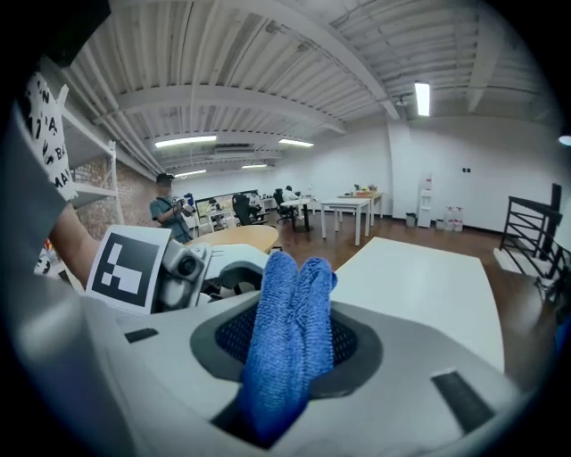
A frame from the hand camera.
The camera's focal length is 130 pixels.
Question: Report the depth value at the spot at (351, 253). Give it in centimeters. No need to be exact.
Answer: The depth is 210 centimeters.

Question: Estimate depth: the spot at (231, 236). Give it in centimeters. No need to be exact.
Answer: It's 122 centimeters away.

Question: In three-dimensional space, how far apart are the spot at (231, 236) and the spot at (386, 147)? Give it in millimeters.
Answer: Roughly 3965 millimeters.

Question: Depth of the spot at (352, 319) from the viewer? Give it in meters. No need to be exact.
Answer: Close to 0.06 meters.

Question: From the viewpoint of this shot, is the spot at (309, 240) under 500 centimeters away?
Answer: Yes.

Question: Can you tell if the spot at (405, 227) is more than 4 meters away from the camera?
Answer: No.

